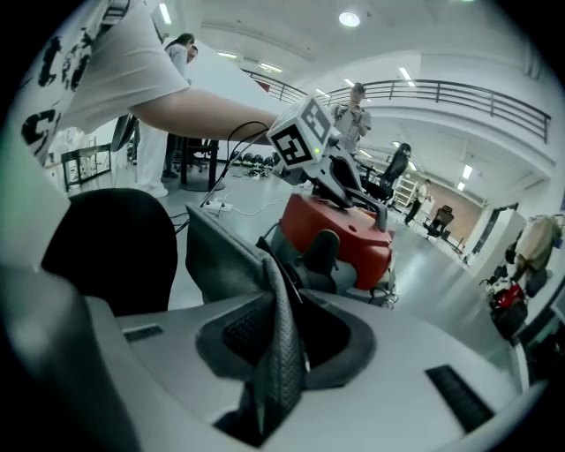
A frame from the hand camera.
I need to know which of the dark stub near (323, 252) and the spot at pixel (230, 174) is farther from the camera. the spot at pixel (230, 174)
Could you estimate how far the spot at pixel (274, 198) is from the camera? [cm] approximately 164.9 cm
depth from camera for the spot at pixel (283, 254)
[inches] approximately 8.8 in
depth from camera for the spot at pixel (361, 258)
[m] approximately 0.162 m
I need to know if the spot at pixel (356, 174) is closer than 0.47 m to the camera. yes
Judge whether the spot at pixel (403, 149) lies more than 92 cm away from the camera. yes
